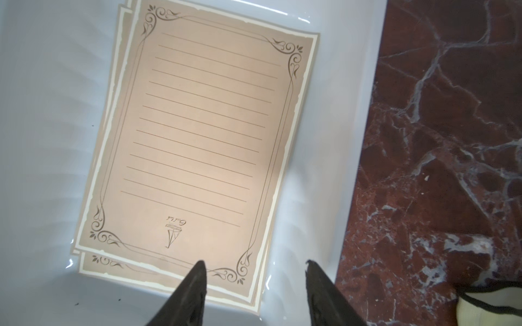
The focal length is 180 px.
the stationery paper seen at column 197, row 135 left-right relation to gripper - left
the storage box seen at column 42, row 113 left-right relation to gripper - left
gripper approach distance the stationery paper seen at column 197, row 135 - 11.4 centimetres
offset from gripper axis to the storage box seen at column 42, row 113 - left 17.1 centimetres and up 5.6 centimetres
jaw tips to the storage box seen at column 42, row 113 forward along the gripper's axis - 8.3 centimetres
